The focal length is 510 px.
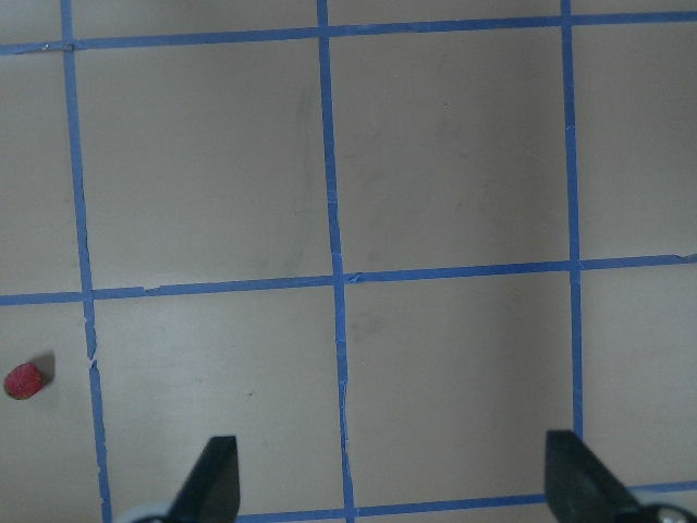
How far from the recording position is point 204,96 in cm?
48.4

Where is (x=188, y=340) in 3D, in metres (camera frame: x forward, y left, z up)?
(0.499, 0.159, -0.076)

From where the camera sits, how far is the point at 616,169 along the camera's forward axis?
1.646 feet

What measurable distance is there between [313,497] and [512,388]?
0.758ft

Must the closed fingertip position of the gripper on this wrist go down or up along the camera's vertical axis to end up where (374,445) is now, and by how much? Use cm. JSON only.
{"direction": "down", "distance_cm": 12.7}

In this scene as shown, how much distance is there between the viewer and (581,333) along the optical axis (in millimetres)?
512

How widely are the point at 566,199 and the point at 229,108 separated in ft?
1.125

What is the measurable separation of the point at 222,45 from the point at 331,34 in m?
0.104

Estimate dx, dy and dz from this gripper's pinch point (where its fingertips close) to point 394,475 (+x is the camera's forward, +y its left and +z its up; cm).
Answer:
(35.5, -3.4, -15.9)

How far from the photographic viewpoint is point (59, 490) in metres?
0.504

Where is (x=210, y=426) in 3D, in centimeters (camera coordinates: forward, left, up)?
(50.6, 13.9, -16.3)

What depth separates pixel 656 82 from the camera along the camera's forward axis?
49.7cm

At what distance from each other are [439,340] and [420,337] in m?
0.019

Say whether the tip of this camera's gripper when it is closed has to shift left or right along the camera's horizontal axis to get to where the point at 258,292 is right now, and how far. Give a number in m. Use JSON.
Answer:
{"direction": "left", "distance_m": 0.102}

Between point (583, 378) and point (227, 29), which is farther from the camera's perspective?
point (583, 378)

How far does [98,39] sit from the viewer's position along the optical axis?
47.7 centimetres

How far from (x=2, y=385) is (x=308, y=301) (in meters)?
0.312

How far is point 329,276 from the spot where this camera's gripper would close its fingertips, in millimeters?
344

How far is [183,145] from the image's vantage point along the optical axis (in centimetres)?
48.7

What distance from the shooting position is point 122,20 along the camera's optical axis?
47.7cm

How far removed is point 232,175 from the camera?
490 mm

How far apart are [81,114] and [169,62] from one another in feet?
0.321

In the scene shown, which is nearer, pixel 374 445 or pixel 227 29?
pixel 227 29

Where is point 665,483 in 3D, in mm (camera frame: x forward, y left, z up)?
(526, -331, -230)
